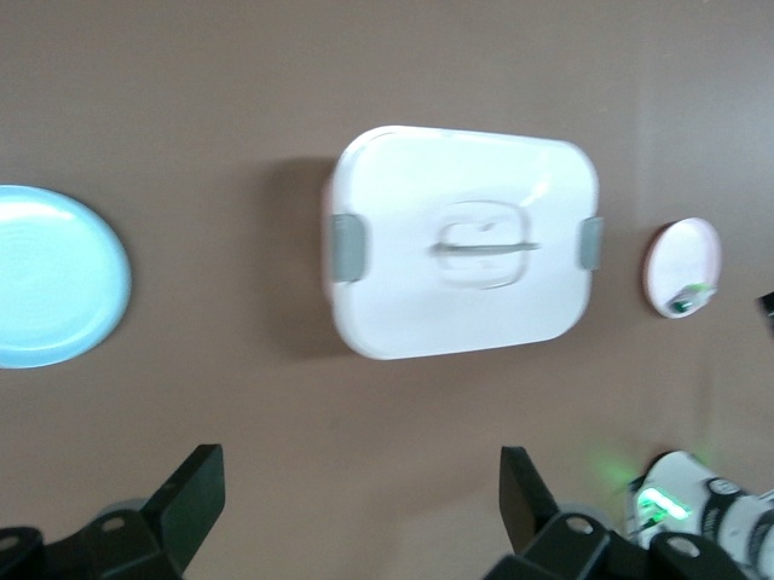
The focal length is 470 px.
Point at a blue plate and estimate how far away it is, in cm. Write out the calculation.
Pixel: (47, 290)
Opposite edges: (65, 197), (65, 360)
Size in pixels = 360 - 197 = 163 px
Real size ≈ 17.1 cm
Distance = focal length * real size / size in pixels = 470 * 17.1 / 163 = 49.3 cm
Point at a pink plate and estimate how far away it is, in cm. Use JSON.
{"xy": [681, 267], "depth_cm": 85.3}
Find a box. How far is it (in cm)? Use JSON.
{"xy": [458, 242], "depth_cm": 49.8}
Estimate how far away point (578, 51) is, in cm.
70.3
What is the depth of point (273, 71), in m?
0.542
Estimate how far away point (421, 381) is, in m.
0.692
